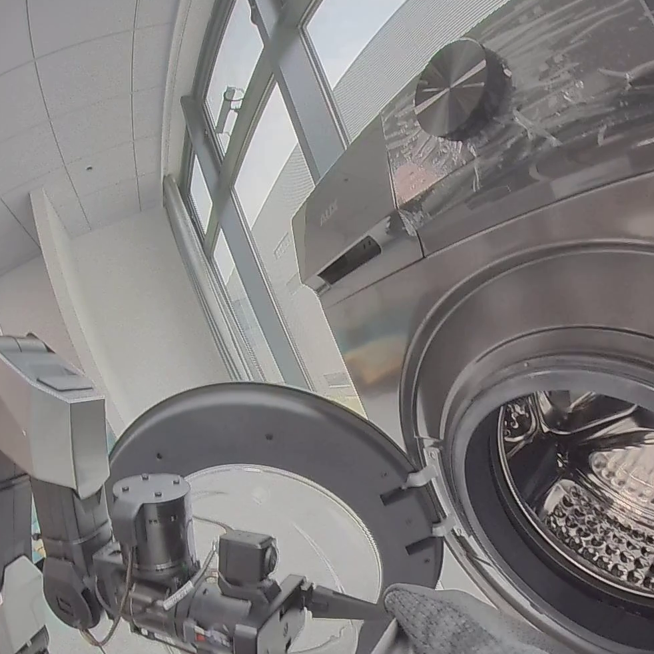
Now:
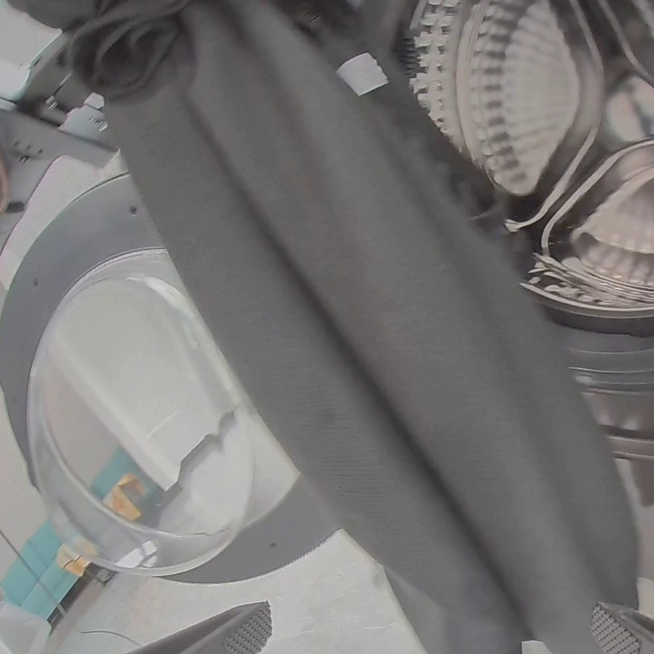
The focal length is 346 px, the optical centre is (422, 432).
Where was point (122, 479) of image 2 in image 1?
hidden
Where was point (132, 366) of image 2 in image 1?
hidden
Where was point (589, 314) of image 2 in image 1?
[586, 580]
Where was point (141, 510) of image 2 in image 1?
hidden
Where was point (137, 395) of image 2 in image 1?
hidden
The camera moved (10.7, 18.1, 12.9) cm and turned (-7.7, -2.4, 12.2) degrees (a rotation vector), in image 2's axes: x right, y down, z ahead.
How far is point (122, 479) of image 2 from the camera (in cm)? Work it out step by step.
Same point in image 1: hidden, so can't triangulate
Depth: about 28.8 cm
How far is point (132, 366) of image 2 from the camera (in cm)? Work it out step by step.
Same point in image 1: hidden, so can't triangulate
Depth: about 24.9 cm
